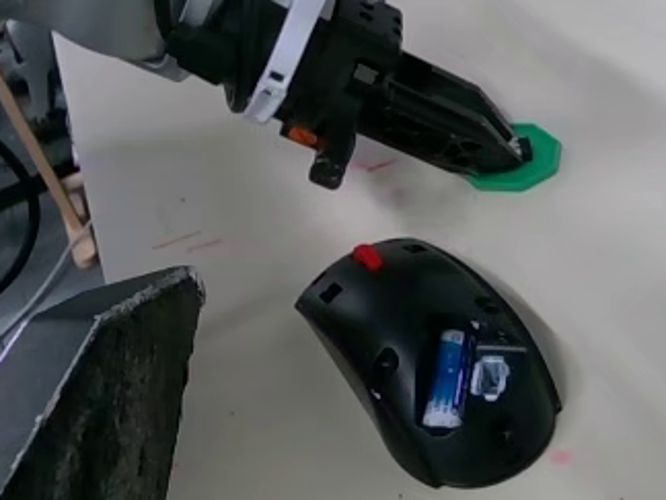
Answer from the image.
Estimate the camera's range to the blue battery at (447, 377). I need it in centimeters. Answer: 25.6 cm
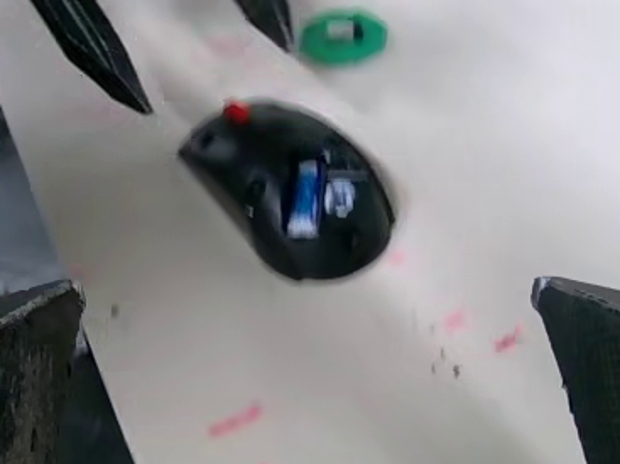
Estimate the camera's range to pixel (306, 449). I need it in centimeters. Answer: 21.8 cm
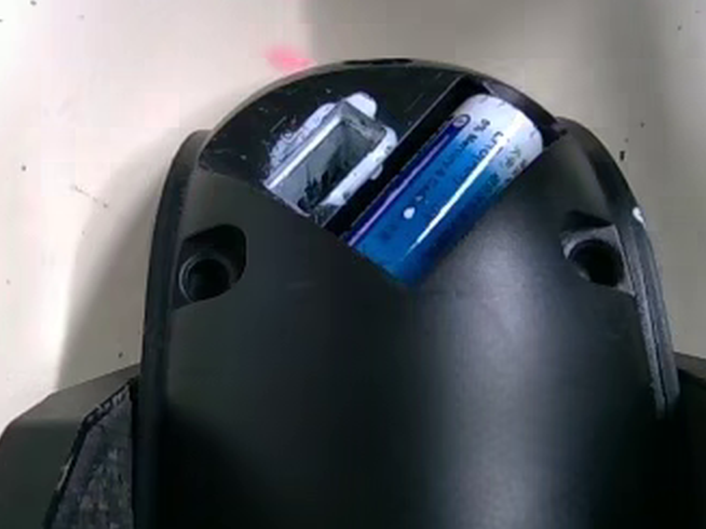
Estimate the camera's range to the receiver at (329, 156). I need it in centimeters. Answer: 9.8 cm
